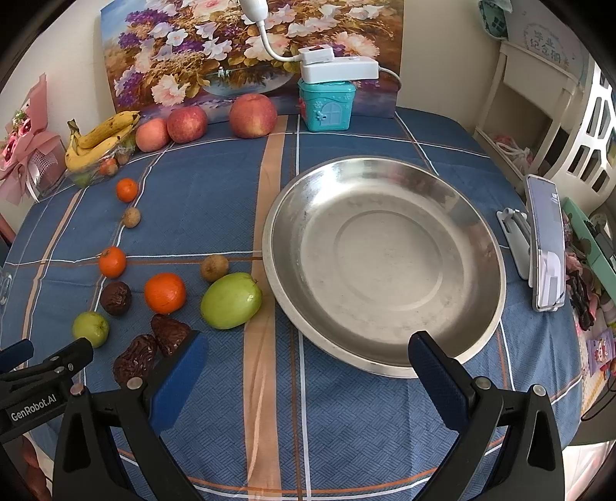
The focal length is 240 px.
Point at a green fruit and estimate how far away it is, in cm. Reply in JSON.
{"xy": [230, 301], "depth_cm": 16.6}
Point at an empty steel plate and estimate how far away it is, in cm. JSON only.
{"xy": [385, 262], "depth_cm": 21.4}
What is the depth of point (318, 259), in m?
0.214
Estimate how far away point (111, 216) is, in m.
0.256
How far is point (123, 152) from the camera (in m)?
0.300
